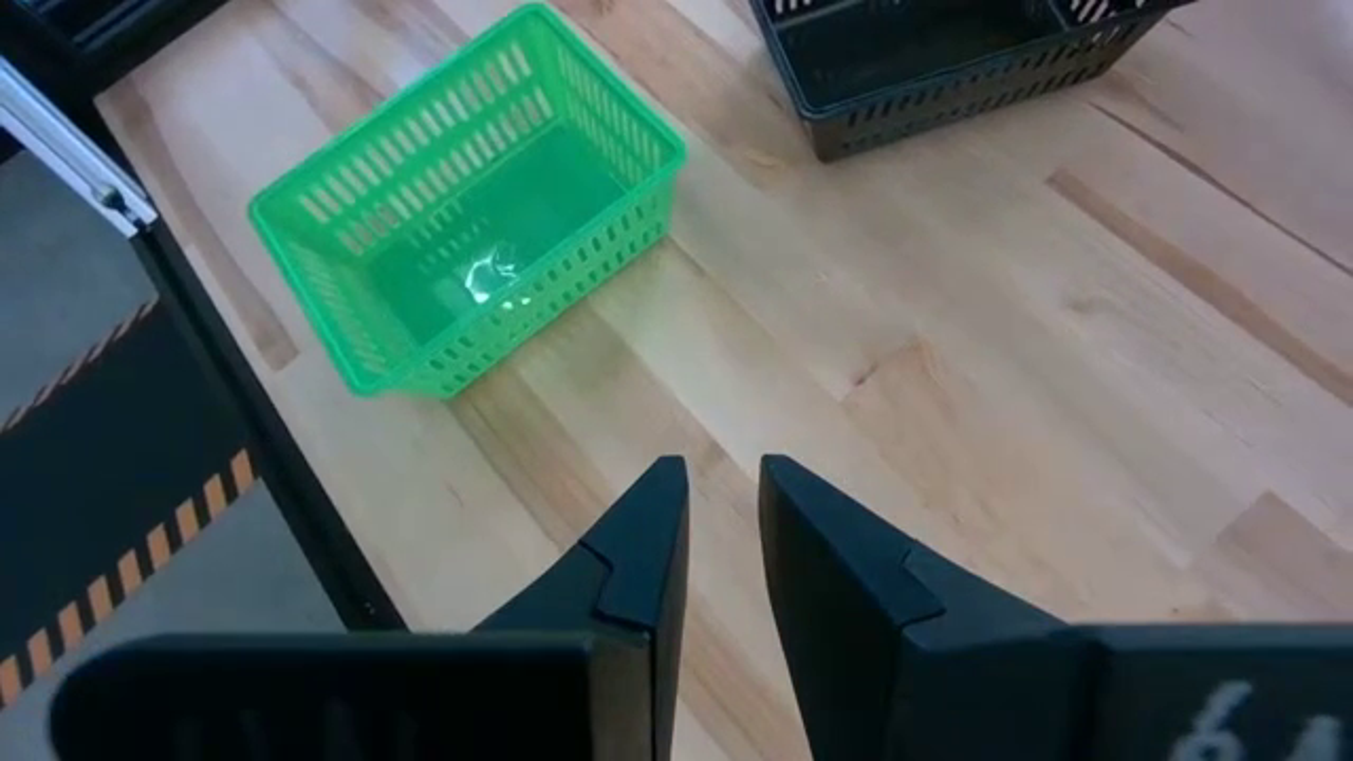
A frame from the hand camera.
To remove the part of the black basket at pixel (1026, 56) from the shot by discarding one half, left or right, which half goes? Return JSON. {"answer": "right"}
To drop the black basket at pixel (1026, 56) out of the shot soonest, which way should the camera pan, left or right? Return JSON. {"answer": "left"}
